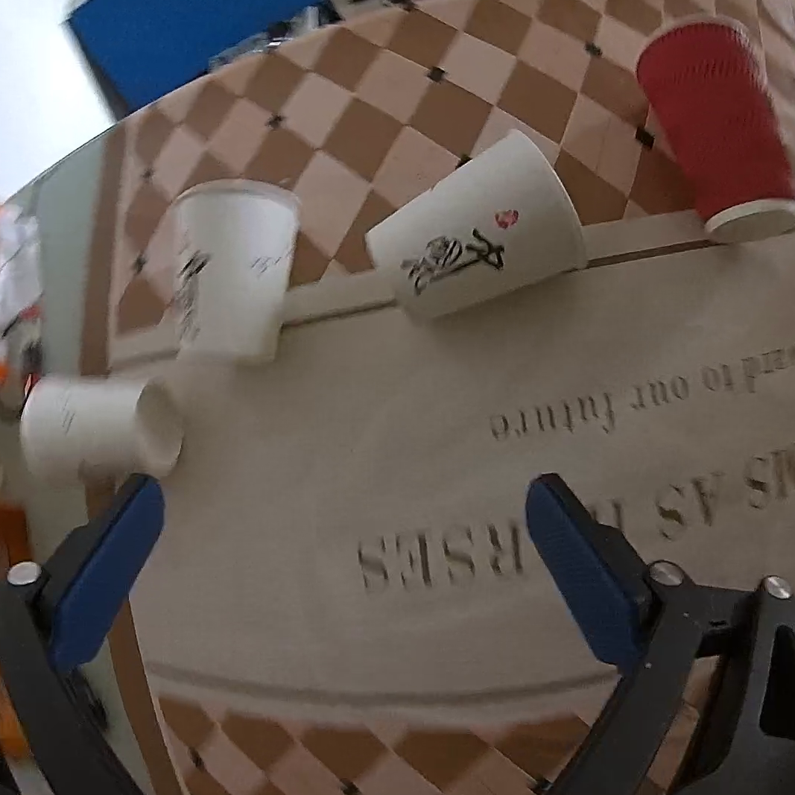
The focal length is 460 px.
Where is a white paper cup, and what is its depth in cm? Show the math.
Location: (237, 228)
Edges: (236, 180), (236, 360)
Apparent size = 360 - 180 = 180 px
Actual size ≈ 9.2 cm
Distance = focal length × actual size / apparent size = 460 × 9.2 / 180 = 23.5 cm
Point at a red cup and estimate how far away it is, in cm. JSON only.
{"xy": [684, 77], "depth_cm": 15.6}
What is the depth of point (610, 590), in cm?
6.9
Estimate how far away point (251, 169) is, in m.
0.303
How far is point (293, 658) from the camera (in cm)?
22.2
